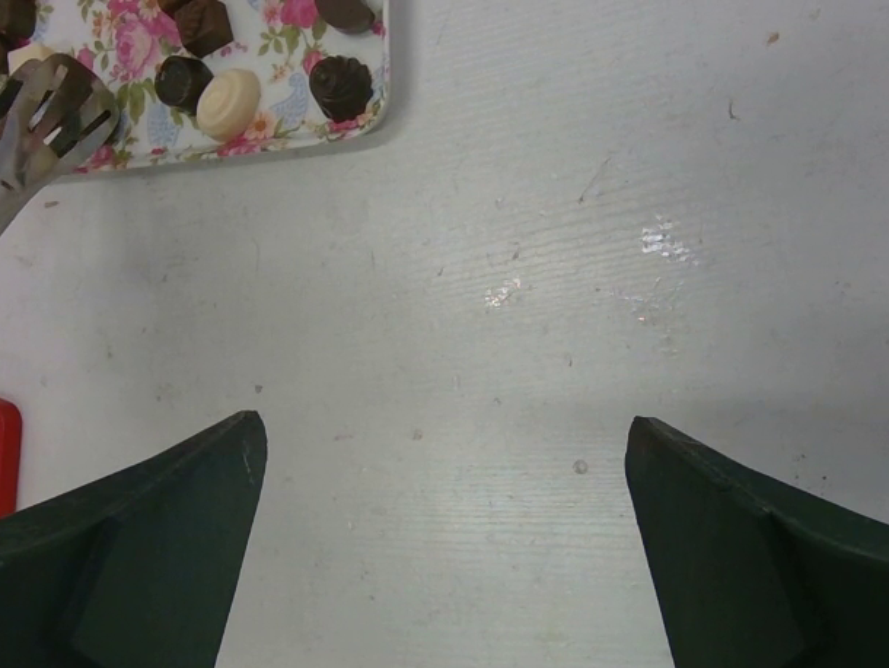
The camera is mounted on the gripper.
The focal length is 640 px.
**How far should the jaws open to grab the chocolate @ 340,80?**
1.1 inches.

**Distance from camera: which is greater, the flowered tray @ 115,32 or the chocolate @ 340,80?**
The flowered tray.

